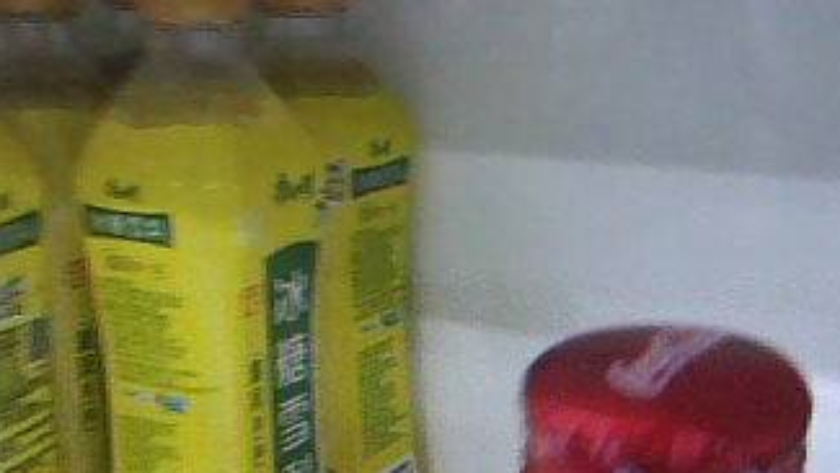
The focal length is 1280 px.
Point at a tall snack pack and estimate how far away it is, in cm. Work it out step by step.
Position in the image: (197, 166)
Endpoints: (100, 332), (315, 322)
Apparent span = √((315 - 100)² + (332 - 322)²) = 215 px
Physical span ≈ 6.1 cm
Depth = focal length · physical span / apparent span = 1280 · 6.1 / 215 = 36.3 cm
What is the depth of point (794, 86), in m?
0.394
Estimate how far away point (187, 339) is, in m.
0.361
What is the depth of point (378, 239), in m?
0.438
